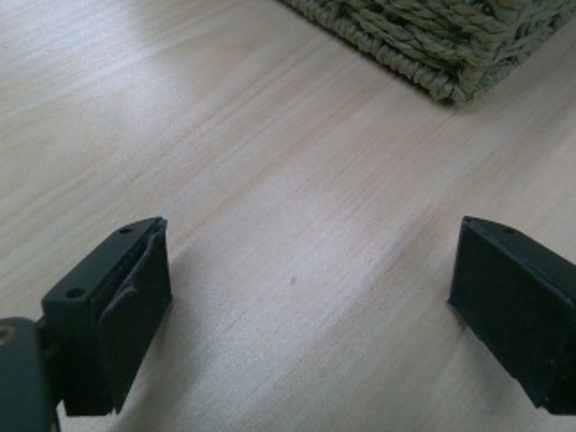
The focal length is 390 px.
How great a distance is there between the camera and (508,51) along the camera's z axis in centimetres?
17.3

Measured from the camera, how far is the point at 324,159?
16.9 cm

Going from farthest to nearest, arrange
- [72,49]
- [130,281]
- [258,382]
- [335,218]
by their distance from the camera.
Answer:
1. [72,49]
2. [335,218]
3. [258,382]
4. [130,281]

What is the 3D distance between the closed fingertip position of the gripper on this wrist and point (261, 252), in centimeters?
3.7

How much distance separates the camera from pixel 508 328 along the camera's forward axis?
85 millimetres

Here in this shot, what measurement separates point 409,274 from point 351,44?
12.8 cm

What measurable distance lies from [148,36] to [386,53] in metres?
0.123

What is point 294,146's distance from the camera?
0.562 feet

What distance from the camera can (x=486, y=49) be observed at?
0.531 ft

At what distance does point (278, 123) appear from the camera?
0.177 metres

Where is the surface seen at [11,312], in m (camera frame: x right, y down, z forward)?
(-0.095, 0.033, 0.129)

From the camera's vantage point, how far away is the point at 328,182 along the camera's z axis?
163mm

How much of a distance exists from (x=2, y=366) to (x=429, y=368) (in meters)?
0.119

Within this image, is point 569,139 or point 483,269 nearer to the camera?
point 483,269

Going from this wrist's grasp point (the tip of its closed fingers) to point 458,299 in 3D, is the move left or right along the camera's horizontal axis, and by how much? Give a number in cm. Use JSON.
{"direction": "right", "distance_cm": 4.2}

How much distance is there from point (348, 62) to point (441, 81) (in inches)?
1.87

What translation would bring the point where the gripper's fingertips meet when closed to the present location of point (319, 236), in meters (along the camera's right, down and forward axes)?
(0.006, 0.001, 0.038)

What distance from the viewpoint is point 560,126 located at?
0.612ft

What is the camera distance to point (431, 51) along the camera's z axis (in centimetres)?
17.6

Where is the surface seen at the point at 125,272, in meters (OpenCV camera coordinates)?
(-0.033, 0.011, 0.077)

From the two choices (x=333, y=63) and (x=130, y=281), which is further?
(x=333, y=63)

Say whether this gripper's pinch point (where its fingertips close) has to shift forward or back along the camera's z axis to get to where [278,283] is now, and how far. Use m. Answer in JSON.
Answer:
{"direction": "forward", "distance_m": 0.028}

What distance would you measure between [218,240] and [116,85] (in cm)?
9.8

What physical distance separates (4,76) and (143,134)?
3.20 inches

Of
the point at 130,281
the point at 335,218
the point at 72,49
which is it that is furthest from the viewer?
the point at 72,49

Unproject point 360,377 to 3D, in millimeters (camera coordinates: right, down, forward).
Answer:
(23, 52, 127)

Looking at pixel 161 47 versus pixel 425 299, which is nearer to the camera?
pixel 425 299
